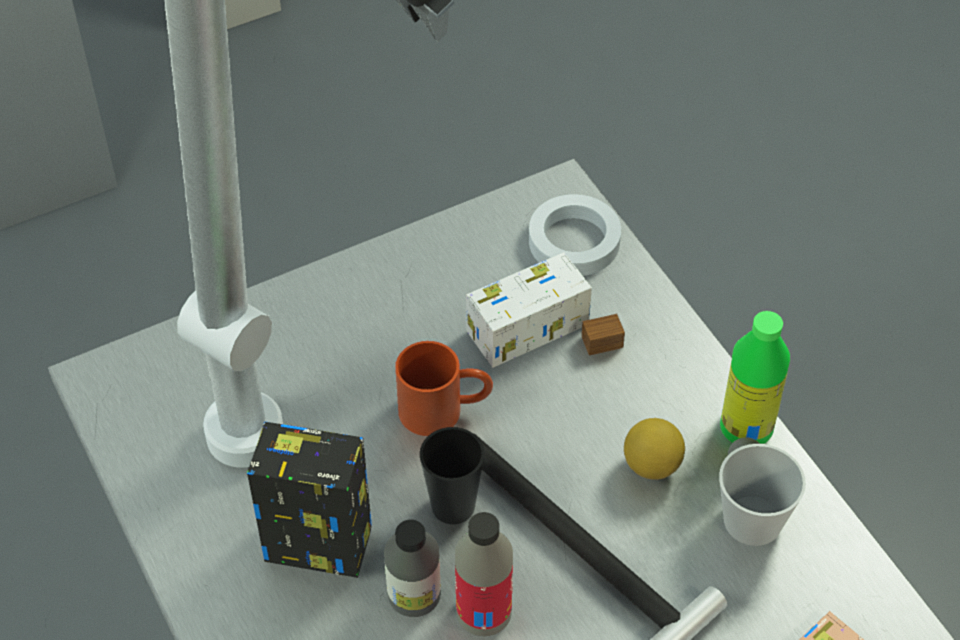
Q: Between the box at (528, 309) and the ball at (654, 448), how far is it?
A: 0.7 ft
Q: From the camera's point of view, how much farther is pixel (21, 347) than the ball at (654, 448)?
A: 3.9 ft
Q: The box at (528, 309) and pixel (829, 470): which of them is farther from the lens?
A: pixel (829, 470)
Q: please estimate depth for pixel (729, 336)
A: 9.9 ft
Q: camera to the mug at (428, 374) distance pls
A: 6.3 ft
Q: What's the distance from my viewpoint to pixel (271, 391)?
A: 6.4 ft
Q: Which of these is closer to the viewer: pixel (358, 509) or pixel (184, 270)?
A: pixel (358, 509)
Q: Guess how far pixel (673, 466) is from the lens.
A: 6.0 ft
